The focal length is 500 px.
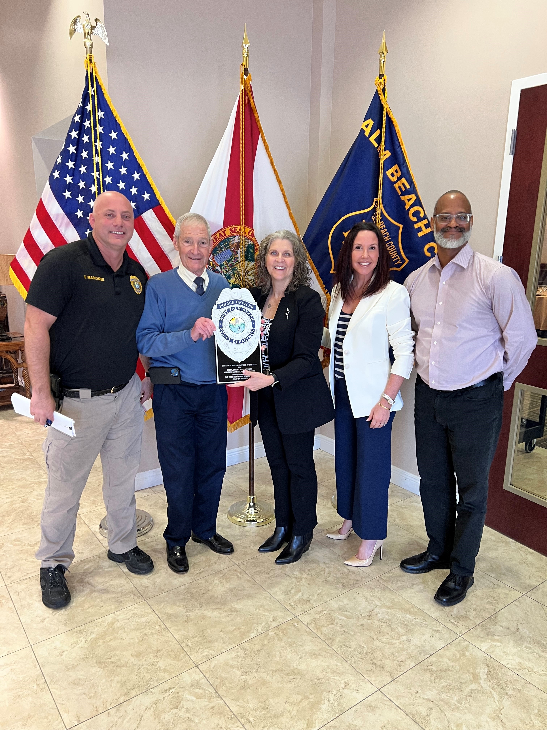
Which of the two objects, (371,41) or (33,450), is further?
(33,450)

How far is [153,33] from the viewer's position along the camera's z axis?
9.50ft

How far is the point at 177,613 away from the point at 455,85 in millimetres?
3042

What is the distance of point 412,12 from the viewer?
2.97m

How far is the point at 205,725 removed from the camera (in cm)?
162

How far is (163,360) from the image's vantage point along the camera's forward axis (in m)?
2.30

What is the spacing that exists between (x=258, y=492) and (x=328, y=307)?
132 cm

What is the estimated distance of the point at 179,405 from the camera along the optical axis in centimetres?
230

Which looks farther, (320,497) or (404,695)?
(320,497)

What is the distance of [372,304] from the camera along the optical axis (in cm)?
225

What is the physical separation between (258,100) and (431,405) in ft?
8.08

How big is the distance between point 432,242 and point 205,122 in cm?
163

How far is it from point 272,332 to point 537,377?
1.38 metres

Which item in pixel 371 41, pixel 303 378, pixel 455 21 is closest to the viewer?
pixel 303 378

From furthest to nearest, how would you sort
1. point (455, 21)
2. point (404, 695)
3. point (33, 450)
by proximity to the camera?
1. point (33, 450)
2. point (455, 21)
3. point (404, 695)

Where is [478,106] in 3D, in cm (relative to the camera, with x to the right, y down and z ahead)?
(110, -138, 268)

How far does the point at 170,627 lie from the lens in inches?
80.8

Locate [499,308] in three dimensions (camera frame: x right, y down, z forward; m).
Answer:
(0.92, -0.23, 2.05)

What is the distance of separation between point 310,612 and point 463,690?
0.65m

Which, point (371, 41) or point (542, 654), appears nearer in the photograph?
point (542, 654)

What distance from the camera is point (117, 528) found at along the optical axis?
2.43 meters

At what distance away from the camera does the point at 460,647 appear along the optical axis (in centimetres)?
196

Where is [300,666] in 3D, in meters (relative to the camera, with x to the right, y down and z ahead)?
(0.10, 1.12, 1.86)
